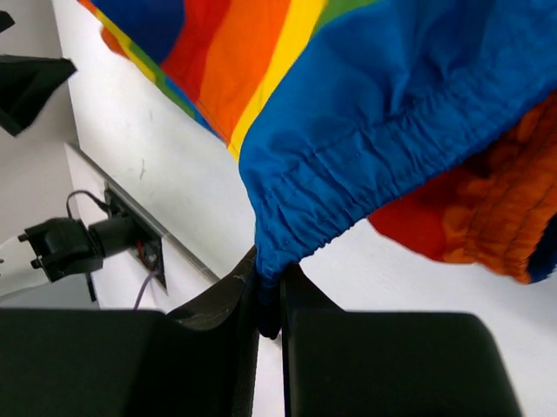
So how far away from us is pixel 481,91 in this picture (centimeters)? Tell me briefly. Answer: Pixel 481,91 sits 11.5cm from the camera.
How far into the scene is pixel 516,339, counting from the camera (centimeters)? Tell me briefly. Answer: Pixel 516,339 lies at roughly 20.7cm from the camera.
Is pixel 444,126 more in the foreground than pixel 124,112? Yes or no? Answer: yes
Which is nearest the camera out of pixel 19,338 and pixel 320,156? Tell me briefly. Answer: The nearer to the camera, of pixel 19,338 and pixel 320,156, is pixel 19,338.
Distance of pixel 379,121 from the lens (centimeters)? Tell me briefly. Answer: From the lens, pixel 379,121 is about 11.5cm away.
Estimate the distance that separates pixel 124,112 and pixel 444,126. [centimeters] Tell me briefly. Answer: Measured in 3D, the distance from pixel 124,112 to pixel 444,126 is 48.8cm.
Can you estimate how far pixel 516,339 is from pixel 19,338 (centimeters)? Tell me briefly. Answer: The vector from pixel 19,338 to pixel 516,339 has a length of 25.1cm.
